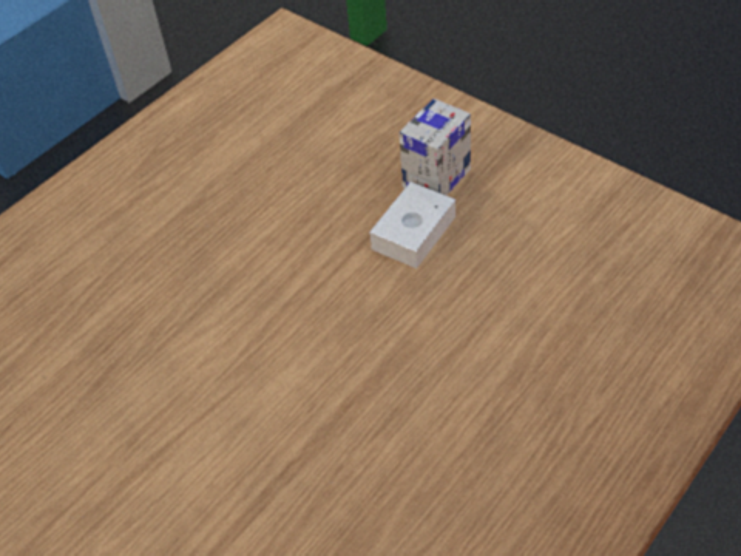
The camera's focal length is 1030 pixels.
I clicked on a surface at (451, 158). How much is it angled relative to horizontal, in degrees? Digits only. 90
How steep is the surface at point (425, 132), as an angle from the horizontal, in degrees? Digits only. 1
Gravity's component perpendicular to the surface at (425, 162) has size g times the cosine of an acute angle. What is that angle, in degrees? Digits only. 90
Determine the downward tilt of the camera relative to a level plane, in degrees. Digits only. 50
